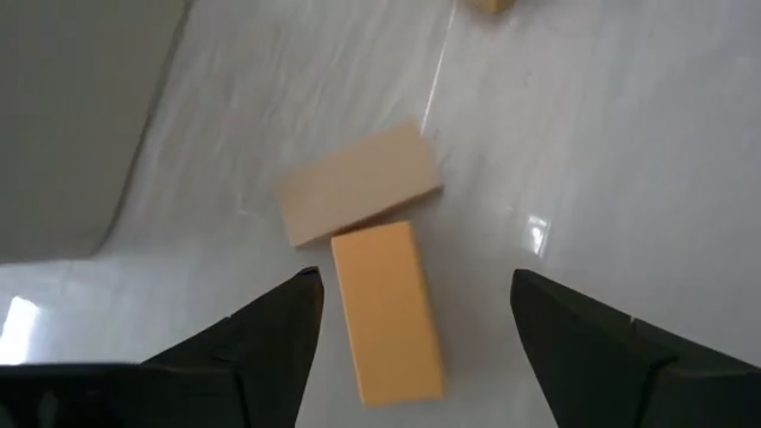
**Question:** To center the tan block on the gripper's axis, what sideways and vertical motion is required?
**Answer:** 2.0 cm left; 1.7 cm up

**Question:** To center the orange bar on the gripper's axis, what sideways and vertical motion is required?
Options: 0.9 cm left; 2.3 cm down | 0.9 cm left; 2.3 cm up
**Answer:** 0.9 cm left; 2.3 cm down

**Question:** find the forward offset of the tan block from the fingertips along the gripper's pointing direction
Options: 8.7 cm | 4.3 cm | 6.1 cm
**Answer:** 4.3 cm

**Question:** I'd like the distance from the camera to the orange bar.
Options: 28.2 cm | 13.5 cm | 58.9 cm | 6.4 cm
**Answer:** 13.5 cm

